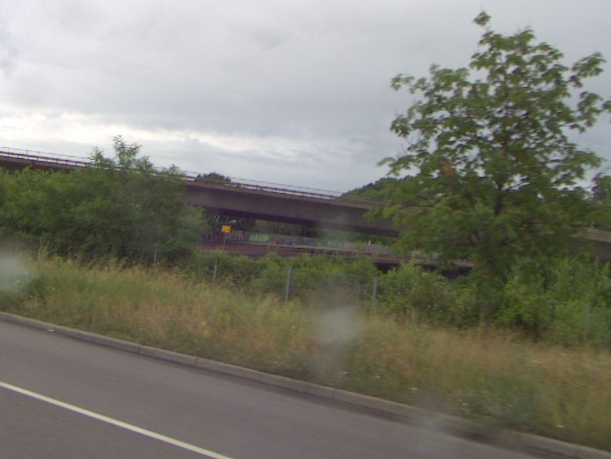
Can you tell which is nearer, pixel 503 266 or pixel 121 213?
pixel 503 266

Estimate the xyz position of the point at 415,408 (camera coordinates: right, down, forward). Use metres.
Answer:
(1.33, 2.14, 8.40)

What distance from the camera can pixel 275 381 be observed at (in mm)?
9193

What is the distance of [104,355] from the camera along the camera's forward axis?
9509mm

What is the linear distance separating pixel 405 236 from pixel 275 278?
8742mm

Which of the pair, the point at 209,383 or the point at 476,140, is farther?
the point at 476,140

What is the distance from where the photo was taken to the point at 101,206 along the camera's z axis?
20.9 m

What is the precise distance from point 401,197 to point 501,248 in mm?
2533

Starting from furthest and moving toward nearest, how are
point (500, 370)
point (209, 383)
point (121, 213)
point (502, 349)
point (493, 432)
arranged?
1. point (121, 213)
2. point (502, 349)
3. point (500, 370)
4. point (209, 383)
5. point (493, 432)

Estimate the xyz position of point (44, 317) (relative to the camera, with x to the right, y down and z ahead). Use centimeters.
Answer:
(-489, 157, 1190)

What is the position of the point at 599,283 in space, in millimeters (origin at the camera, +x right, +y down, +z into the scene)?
(10009, 1844, 24625)

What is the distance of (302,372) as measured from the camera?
366 inches

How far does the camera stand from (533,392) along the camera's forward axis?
866cm

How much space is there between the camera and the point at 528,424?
8077mm

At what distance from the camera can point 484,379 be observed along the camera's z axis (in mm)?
9214

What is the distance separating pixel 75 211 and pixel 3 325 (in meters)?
12.5

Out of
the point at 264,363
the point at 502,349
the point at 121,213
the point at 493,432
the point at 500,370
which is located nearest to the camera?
the point at 493,432

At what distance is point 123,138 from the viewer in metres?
22.5

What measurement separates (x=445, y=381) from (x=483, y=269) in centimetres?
227

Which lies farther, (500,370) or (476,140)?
(476,140)

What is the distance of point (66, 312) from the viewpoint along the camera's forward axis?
12.1 metres

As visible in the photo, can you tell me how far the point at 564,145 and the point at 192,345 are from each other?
6.55m

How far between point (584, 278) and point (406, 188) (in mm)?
12767
